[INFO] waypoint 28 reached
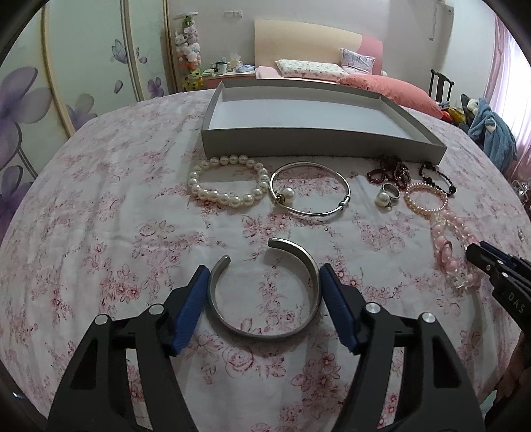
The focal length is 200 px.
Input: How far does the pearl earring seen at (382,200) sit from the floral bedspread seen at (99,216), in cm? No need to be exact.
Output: Best guess: 26 cm.
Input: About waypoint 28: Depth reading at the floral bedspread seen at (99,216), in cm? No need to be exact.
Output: About 15 cm from the camera.
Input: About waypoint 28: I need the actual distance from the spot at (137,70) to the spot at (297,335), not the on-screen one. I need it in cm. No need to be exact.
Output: About 169 cm, straight-line.
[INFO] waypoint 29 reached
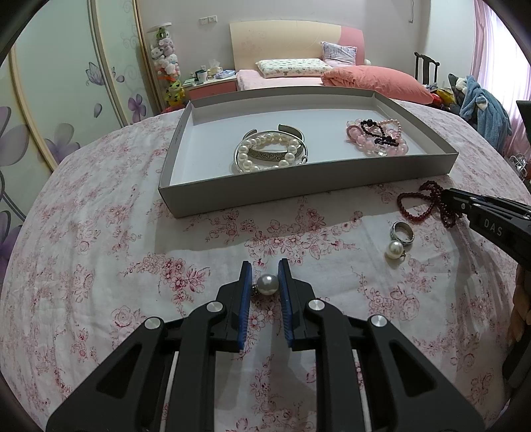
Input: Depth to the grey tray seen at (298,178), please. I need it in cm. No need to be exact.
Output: 15 cm or so.
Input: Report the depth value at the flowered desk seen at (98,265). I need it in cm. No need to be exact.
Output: 13 cm from the camera.
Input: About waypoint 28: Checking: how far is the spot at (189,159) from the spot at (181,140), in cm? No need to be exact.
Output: It comes to 5 cm.
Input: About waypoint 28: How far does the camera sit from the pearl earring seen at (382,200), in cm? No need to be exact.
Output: About 16 cm.
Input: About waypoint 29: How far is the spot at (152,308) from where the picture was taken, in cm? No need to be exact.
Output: Looks like 11 cm.
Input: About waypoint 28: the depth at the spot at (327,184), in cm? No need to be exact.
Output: I'd estimate 18 cm.
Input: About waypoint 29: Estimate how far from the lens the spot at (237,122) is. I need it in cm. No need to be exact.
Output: Roughly 26 cm.
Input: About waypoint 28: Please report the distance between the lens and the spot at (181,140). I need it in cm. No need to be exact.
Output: 23 cm.
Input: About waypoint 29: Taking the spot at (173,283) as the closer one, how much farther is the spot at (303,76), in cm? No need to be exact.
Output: That's about 133 cm.
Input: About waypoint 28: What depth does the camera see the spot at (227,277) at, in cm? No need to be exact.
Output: I'd estimate 12 cm.
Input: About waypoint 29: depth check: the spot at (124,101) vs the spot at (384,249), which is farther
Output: Looks like the spot at (124,101).
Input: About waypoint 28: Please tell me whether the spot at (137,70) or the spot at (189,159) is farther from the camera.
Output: The more distant is the spot at (137,70).
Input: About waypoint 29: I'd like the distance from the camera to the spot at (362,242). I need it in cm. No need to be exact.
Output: It's about 14 cm away.
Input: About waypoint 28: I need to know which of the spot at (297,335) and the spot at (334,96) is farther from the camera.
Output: The spot at (334,96) lies farther out.
